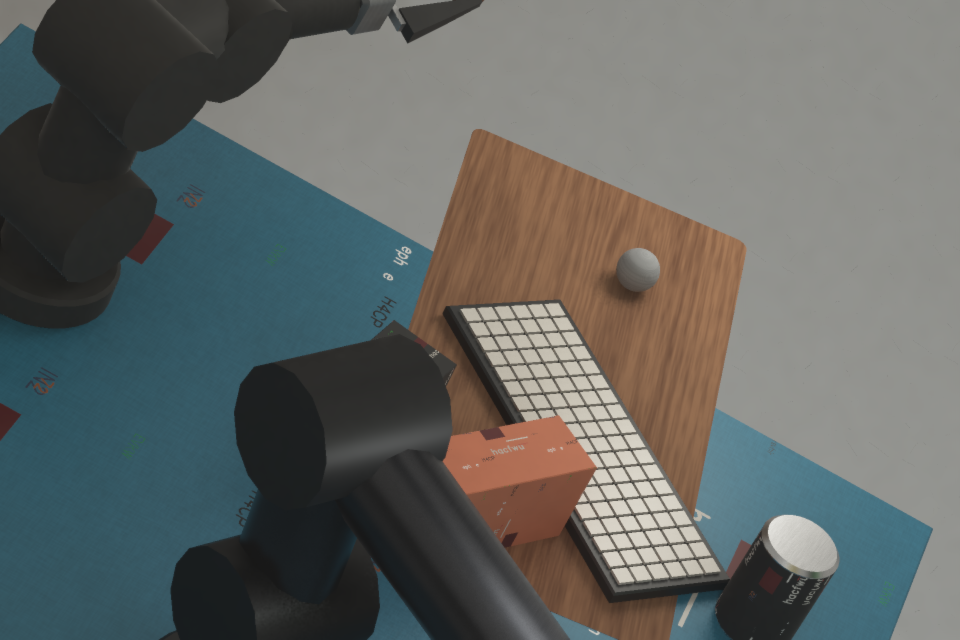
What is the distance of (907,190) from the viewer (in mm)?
4762

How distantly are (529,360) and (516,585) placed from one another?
2.118 ft

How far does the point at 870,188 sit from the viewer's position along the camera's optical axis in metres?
4.731

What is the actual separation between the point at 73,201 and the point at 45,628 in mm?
388

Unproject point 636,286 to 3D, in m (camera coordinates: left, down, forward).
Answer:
(-0.152, -0.033, 3.242)

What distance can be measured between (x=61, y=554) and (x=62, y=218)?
29.9 centimetres

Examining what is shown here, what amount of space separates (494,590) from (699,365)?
0.799 m

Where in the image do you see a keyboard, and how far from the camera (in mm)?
(628,478), 3031 mm

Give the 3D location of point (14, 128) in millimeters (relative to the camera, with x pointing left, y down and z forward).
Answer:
(400, -164, 2866)

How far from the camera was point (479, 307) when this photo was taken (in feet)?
10.285

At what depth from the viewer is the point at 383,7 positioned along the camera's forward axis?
3.094 m

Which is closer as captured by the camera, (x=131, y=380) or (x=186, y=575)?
(x=186, y=575)

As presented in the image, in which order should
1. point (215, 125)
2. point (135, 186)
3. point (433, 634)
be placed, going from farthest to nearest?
point (215, 125) > point (135, 186) > point (433, 634)

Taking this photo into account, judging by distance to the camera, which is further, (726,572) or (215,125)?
(215,125)

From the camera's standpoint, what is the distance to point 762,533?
2.903m

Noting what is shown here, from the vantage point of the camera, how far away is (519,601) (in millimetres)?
2471

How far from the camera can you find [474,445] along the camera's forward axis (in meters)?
2.870

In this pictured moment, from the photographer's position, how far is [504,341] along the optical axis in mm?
3107
